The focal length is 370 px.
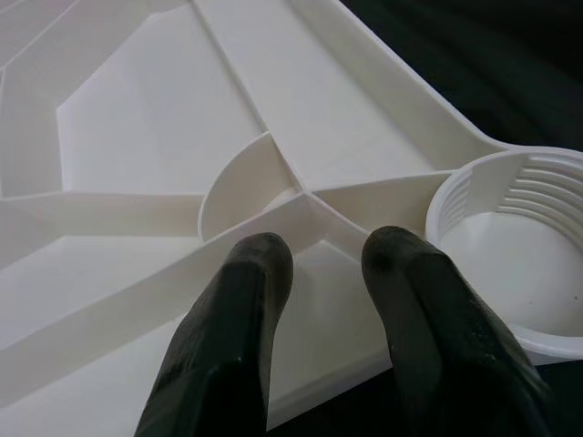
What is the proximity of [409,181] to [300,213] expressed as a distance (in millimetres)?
37

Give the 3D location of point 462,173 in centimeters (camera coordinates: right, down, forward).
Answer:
(5.2, -1.4, 11.3)

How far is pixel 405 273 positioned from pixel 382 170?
0.087 metres

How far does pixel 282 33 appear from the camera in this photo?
0.697 ft

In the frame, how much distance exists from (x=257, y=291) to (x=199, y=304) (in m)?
0.011

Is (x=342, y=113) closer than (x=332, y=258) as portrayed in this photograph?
No

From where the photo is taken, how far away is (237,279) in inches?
2.69

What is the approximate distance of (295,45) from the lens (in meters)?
0.204

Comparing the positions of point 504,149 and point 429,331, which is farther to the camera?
point 504,149

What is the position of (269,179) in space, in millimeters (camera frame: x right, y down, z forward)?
(-10, -15, 145)

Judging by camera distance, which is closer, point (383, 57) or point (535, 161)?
point (535, 161)

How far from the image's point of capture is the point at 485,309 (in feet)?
0.213

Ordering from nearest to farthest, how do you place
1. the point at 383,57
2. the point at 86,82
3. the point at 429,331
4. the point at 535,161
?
the point at 429,331
the point at 535,161
the point at 383,57
the point at 86,82

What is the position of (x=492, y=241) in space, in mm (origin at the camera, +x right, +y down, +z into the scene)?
(68, 8, 125)

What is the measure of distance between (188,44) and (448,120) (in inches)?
6.77

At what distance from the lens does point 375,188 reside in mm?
123

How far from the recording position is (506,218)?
0.125 meters

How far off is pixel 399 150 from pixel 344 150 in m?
0.023

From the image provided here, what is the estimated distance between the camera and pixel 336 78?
0.183m

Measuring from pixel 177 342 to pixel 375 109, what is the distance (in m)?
0.139

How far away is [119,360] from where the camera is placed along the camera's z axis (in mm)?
131

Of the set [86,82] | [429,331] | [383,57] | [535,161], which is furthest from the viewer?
[86,82]

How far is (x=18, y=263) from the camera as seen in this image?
0.156 meters
